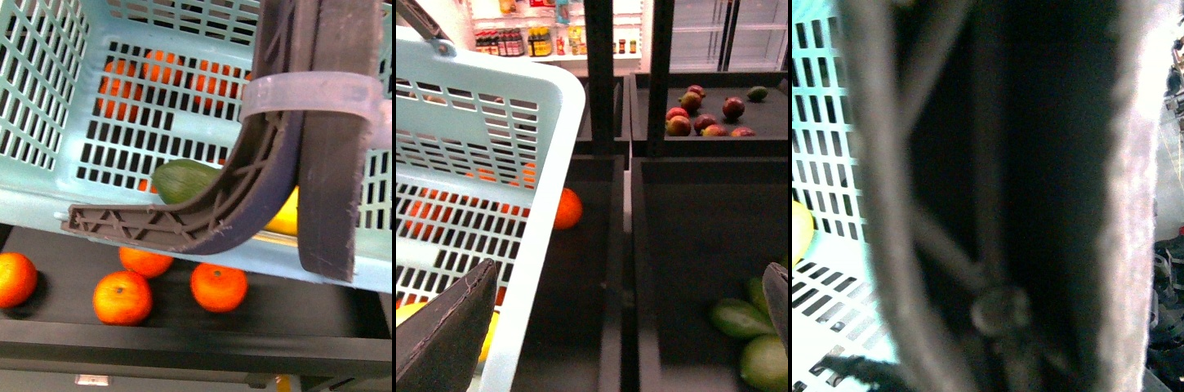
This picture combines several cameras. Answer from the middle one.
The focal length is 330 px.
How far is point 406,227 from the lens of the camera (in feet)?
1.367

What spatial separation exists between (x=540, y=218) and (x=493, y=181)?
0.230 metres

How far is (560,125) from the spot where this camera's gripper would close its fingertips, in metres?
0.166

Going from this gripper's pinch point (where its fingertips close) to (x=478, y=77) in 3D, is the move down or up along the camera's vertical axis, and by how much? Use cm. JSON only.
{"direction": "up", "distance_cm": 12.6}

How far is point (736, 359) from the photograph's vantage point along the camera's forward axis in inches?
17.46

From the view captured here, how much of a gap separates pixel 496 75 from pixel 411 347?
254mm

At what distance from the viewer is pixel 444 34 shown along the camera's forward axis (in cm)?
26.9

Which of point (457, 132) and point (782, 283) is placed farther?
point (457, 132)

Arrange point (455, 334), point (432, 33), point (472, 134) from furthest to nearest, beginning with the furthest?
point (472, 134) → point (432, 33) → point (455, 334)

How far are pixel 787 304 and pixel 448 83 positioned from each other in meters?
0.305

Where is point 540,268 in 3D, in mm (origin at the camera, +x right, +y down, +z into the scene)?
(-31, 43, 193)

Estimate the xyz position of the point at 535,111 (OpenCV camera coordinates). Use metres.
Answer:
(-0.052, -0.078, 0.302)

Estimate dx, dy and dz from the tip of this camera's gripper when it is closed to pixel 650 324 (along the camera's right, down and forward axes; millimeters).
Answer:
(65, 144, 320)

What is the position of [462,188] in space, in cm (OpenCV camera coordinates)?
(-16.8, -1.0, 42.8)

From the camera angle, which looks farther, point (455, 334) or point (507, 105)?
point (507, 105)

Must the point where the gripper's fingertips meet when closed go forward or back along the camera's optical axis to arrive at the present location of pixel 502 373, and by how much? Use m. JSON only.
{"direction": "forward", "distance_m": 0.064}

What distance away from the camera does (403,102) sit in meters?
0.326

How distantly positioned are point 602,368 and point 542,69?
322 mm

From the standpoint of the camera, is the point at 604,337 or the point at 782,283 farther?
the point at 604,337

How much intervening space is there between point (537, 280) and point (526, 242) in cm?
2.6

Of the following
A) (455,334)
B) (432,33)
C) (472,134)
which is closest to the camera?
(455,334)

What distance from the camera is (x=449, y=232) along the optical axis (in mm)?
423

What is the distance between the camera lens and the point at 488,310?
94mm

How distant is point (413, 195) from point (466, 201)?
66mm

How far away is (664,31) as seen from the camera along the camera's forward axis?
610mm

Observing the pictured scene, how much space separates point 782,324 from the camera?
88 mm

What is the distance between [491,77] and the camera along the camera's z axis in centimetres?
28.0
